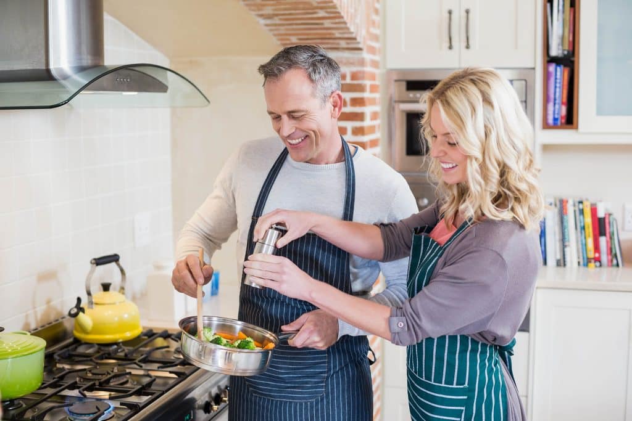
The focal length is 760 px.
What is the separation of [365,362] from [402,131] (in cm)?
169

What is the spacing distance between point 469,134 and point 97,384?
131 centimetres

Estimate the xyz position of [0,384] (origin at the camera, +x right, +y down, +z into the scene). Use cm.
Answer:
(-82, 46, 199)

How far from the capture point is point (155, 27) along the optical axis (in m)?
2.98

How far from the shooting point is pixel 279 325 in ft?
6.72

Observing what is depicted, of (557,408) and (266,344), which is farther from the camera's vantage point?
(557,408)

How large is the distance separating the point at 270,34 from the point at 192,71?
48 cm

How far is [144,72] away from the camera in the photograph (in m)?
2.27

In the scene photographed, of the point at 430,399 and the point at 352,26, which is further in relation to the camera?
the point at 352,26

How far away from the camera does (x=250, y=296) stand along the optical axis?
210 centimetres

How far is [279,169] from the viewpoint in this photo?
2090 millimetres

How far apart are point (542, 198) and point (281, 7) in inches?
54.8

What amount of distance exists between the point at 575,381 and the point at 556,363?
111 mm

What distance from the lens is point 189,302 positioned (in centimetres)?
294

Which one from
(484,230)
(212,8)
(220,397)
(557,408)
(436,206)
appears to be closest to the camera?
(484,230)

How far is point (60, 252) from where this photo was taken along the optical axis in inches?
103

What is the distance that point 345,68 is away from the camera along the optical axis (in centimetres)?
317

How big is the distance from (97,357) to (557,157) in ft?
8.10

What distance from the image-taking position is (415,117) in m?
3.60

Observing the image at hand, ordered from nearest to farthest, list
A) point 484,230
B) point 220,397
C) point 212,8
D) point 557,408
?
point 484,230 < point 220,397 < point 212,8 < point 557,408

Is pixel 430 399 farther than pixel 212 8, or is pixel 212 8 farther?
pixel 212 8

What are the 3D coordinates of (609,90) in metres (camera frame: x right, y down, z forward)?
(1.31, -0.54, 3.40)

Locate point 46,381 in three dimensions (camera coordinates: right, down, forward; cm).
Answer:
(-79, 50, 223)
